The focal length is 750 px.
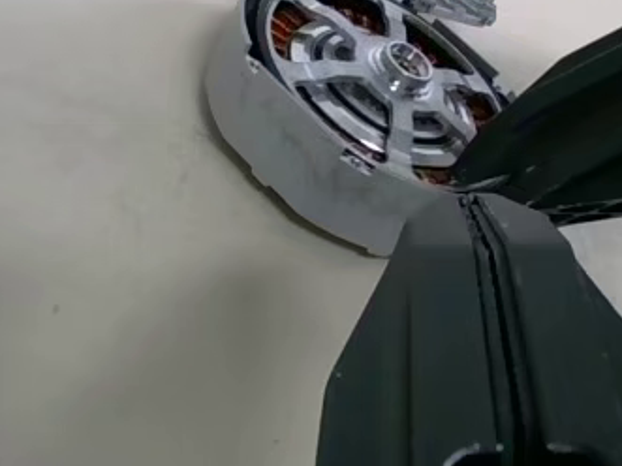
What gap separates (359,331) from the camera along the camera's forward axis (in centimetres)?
7.4

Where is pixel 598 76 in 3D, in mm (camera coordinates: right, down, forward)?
(65, -35, 160)

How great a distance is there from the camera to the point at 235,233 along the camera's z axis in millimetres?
173

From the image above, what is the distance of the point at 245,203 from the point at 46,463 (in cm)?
7.5

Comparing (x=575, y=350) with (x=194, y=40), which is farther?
(x=194, y=40)

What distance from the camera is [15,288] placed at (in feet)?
0.460

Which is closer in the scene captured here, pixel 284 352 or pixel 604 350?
pixel 604 350

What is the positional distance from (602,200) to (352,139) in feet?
0.195

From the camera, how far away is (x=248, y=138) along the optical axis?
0.179 m

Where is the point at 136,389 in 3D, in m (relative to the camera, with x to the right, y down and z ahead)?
(-0.030, 0.027, 0.137)

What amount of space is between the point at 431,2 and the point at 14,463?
0.189 metres

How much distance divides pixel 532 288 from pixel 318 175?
0.106 m

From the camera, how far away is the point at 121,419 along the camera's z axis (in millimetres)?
132

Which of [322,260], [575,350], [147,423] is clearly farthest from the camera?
[322,260]

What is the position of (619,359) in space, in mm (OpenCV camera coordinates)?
(27, 11, 65)

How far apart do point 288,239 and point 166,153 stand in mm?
35

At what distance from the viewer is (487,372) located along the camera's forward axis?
0.207 feet

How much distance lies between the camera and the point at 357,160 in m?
0.172

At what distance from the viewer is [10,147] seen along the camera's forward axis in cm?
15.9

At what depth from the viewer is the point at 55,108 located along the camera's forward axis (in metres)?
0.172

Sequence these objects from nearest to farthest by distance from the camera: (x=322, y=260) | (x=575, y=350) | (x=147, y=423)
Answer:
(x=575, y=350)
(x=147, y=423)
(x=322, y=260)
